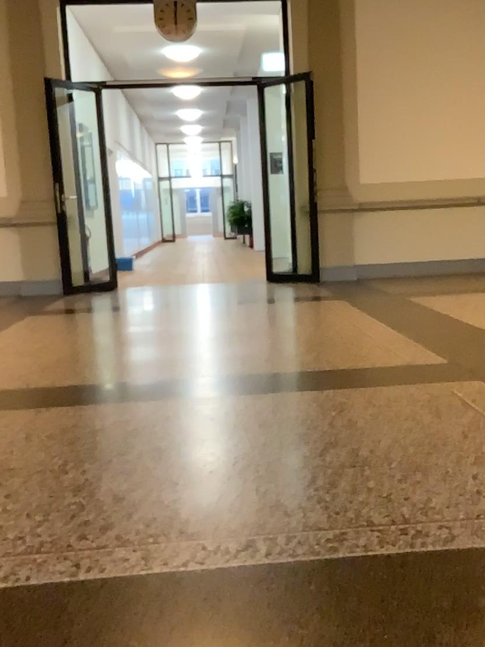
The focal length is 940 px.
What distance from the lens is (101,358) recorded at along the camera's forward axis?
4.91m

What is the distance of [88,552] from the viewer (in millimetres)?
2236

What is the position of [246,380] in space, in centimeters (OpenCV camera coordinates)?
(2, 26, 426)

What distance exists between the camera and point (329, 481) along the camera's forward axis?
2711mm

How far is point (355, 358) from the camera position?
4.63 m

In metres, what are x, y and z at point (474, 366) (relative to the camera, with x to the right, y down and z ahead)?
(1.07, 0.20, 4.27)

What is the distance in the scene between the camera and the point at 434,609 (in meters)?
1.82

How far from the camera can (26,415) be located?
379 centimetres

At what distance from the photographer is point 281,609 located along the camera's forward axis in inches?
73.3

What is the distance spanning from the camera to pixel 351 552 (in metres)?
2.14

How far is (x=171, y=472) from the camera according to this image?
2879 mm

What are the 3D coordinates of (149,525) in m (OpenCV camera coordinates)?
(-0.24, 0.52, 2.40)
